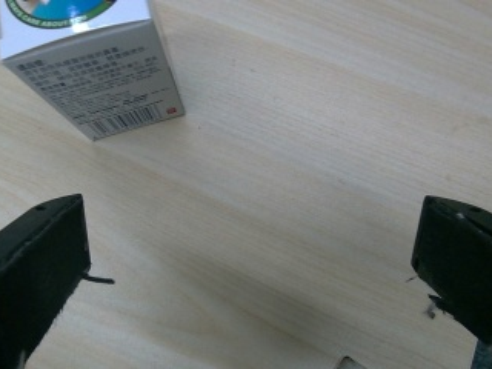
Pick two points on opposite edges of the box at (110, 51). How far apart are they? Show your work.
Real size ≈ 4.4 cm
Edge pixels: (21, 77), (160, 37)
Size in pixels = √((160 - 21)² + (77 - 37)²) = 145 px
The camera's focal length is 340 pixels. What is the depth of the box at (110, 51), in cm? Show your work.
Depth = focal length × real size / size in pixels = 340 × 4.4 / 145 = 10.3 cm
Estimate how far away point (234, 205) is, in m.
0.146
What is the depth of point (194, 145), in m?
0.153
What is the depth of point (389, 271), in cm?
13.6
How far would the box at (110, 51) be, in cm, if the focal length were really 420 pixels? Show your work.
Depth = focal length × real size / size in pixels = 420 × 4.4 / 145 = 12.7 cm
